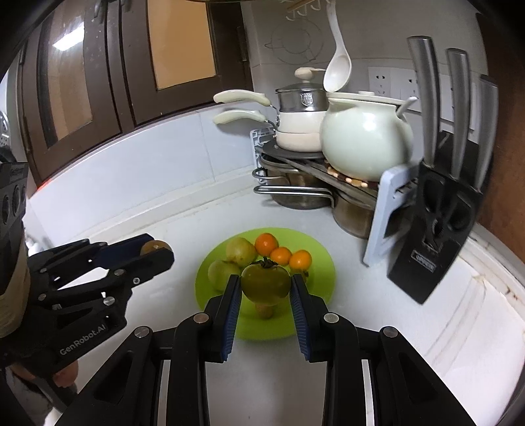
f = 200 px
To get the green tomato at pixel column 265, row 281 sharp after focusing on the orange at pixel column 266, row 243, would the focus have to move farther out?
no
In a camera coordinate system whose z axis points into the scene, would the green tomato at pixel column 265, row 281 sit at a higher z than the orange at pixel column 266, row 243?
no
